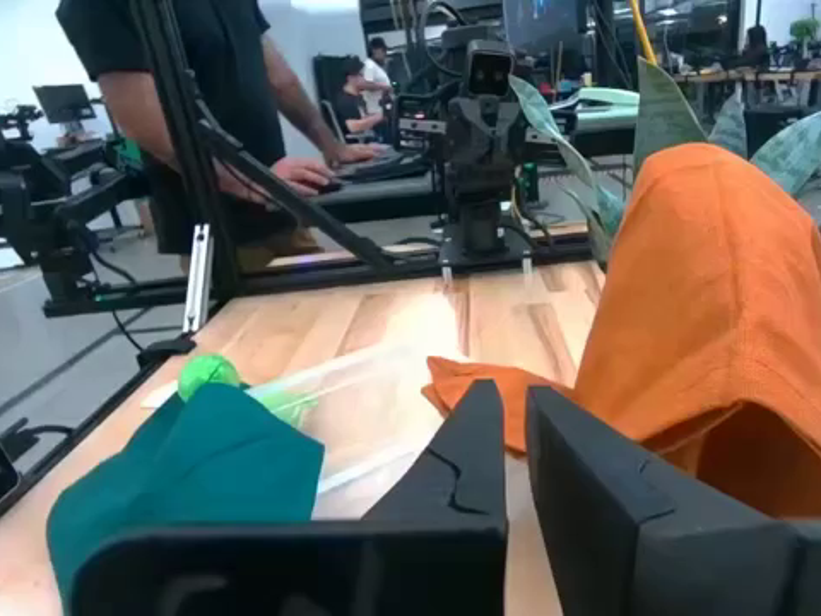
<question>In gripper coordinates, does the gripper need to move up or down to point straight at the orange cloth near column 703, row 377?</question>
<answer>Down.</answer>
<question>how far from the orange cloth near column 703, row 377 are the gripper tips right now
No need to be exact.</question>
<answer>About 87 millimeters.</answer>
